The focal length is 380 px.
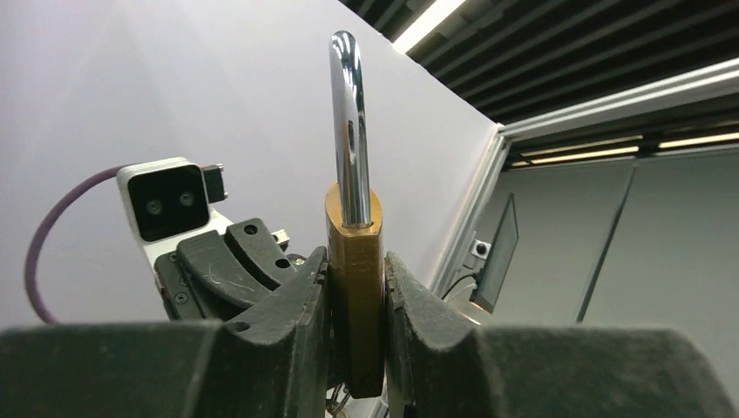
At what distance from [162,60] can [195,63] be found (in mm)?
55

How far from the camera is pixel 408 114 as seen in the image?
824 mm

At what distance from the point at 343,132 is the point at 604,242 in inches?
132.18

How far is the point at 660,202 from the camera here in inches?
105.11

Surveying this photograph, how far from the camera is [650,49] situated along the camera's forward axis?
2.267m

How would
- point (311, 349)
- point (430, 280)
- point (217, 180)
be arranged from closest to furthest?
1. point (311, 349)
2. point (217, 180)
3. point (430, 280)

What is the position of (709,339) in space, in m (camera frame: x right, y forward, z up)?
(1.957, 2.098, -0.713)

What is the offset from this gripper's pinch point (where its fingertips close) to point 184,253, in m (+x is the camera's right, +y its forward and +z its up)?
(-0.089, 0.042, -0.003)

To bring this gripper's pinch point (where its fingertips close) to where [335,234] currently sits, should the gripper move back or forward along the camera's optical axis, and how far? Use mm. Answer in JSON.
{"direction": "back", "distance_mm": 46}

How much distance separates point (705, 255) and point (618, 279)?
0.513 meters

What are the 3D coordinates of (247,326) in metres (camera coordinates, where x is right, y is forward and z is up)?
(-0.023, 0.075, -0.023)

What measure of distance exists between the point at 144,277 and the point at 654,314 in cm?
287.7

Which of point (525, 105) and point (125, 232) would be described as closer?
point (125, 232)

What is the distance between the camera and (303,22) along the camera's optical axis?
72.6 centimetres

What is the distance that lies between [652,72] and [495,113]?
118.0 cm

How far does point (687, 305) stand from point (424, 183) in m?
2.394

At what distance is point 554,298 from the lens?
9.878 ft

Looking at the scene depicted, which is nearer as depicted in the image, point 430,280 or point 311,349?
point 311,349

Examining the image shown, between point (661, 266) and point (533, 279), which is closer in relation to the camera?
point (661, 266)

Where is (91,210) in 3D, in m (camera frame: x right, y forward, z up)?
(-0.467, 0.641, 0.004)

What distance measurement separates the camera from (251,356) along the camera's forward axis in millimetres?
44

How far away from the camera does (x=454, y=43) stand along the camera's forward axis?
2.701m

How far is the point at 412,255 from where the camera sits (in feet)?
2.807

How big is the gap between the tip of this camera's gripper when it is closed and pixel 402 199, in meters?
0.693

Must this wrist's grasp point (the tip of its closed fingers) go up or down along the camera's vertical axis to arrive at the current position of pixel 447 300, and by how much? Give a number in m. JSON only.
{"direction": "down", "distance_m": 0.148}

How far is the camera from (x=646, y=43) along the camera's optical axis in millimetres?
2263

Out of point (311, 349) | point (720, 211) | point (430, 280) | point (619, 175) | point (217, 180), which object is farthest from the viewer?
point (619, 175)
